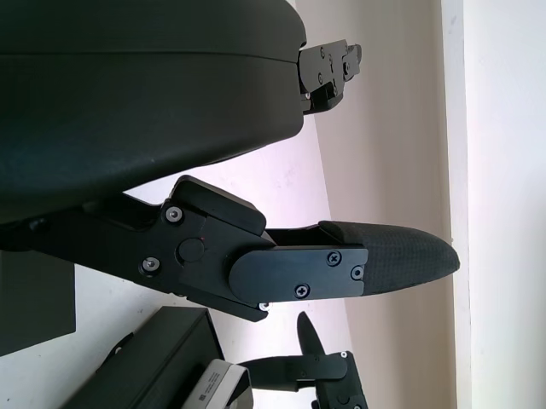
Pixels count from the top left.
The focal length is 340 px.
measured distance the surface at (130,325) to the surface at (63,366) ... 0.039 m
camera range to the surface at (63,366) ... 0.159 m
lens-to-surface at (130,325) distance ... 0.194 m
